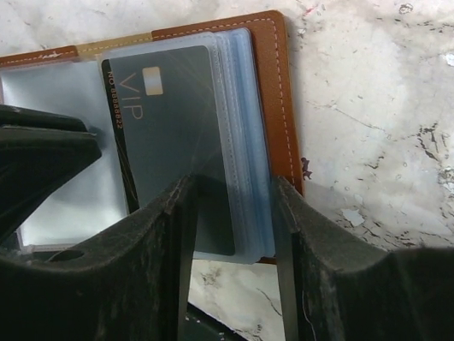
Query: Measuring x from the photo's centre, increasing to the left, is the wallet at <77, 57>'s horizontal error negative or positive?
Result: positive
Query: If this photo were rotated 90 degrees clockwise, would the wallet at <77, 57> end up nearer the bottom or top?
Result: top
